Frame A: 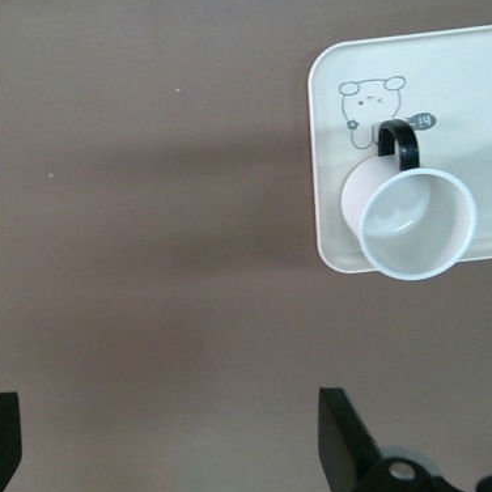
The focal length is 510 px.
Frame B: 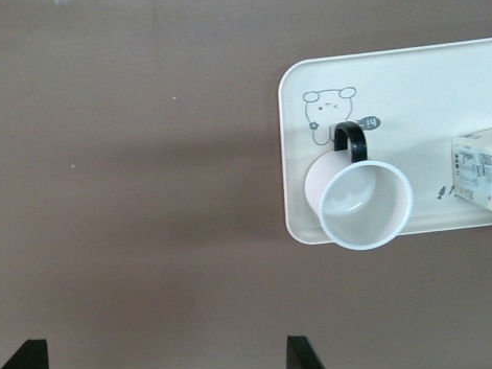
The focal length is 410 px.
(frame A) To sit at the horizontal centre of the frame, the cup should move left.
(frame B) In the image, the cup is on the right.
